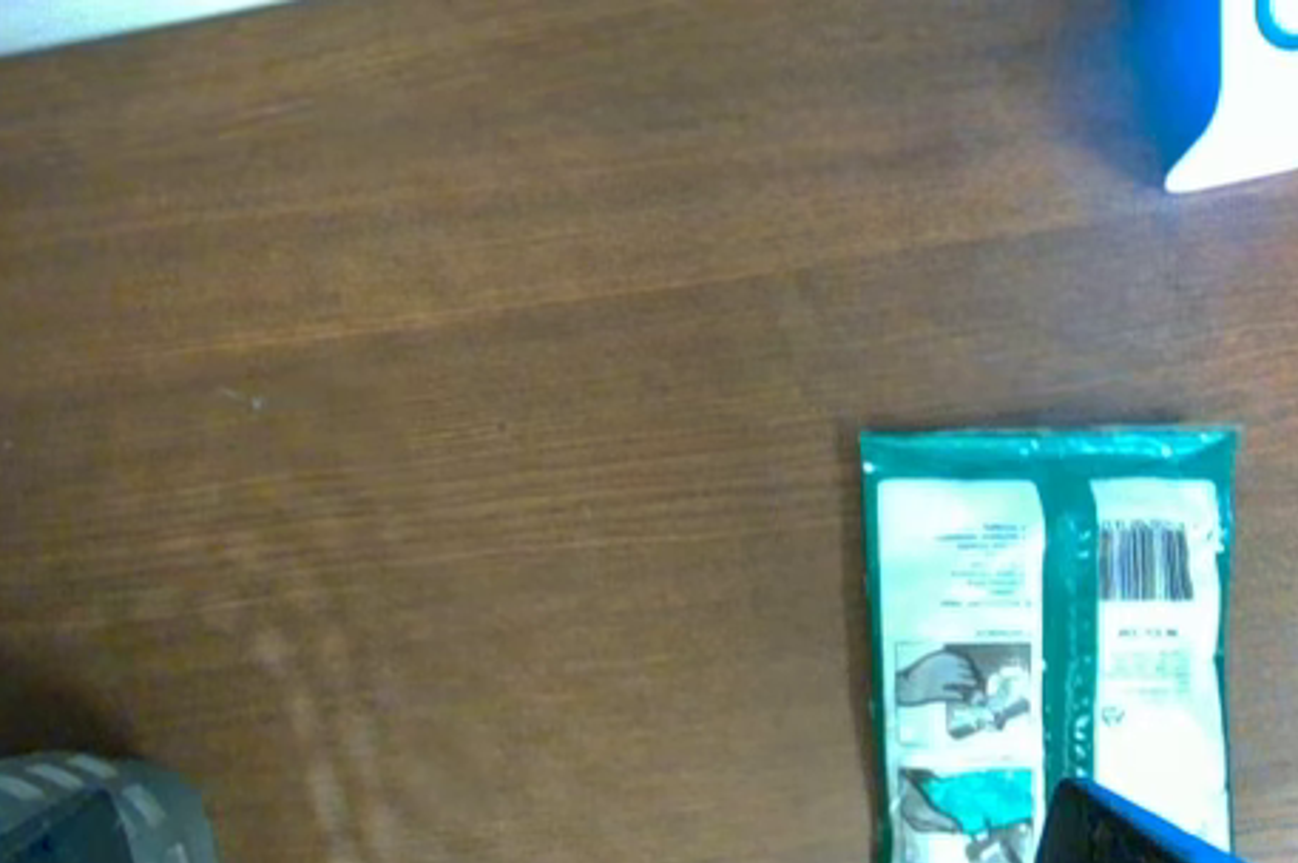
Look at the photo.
Give me the width of the barcode, please. I need it in cm. Tell me briefly.
Around 3.3 cm across.
Looking at this photo, what's the depth of the barcode? I need it in cm. Tell me briefly.
The barcode sits about 34.6 cm away.
